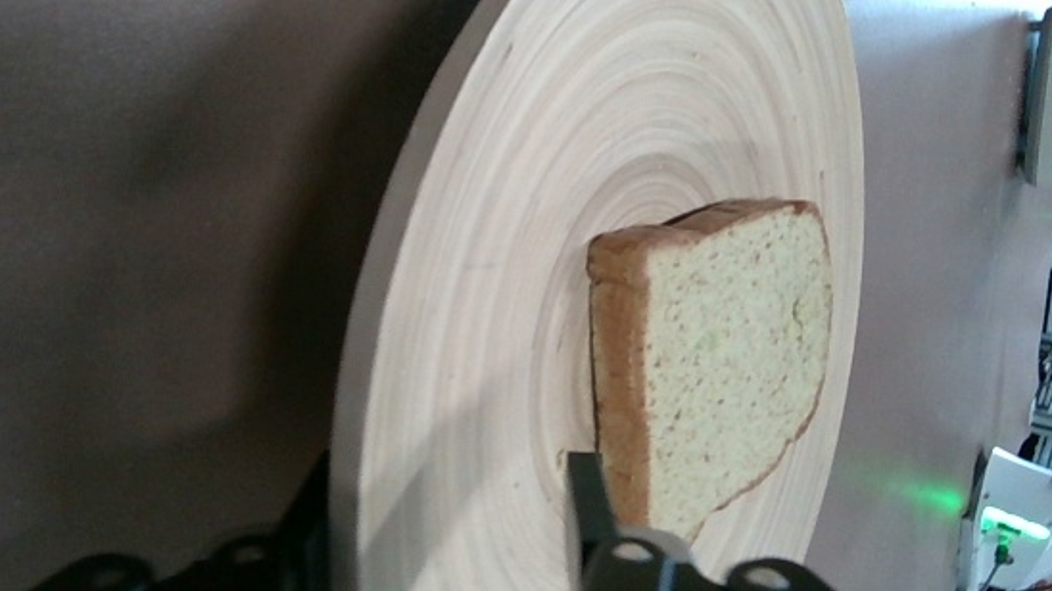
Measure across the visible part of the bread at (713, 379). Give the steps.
Physical size: about 11.1 cm
Edge pixels: (706, 207), (719, 512)
Size in pixels = sqrt((719 - 706)^2 + (512 - 207)^2) = 305 px
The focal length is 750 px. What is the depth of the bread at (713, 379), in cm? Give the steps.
Depth = focal length * physical size / size in pixels = 750 * 11.1 / 305 = 27.3 cm
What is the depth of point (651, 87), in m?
0.228
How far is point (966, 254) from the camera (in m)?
0.805
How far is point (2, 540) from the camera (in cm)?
12.7
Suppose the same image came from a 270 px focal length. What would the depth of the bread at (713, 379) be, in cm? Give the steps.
Depth = focal length * physical size / size in pixels = 270 * 11.1 / 305 = 9.8 cm
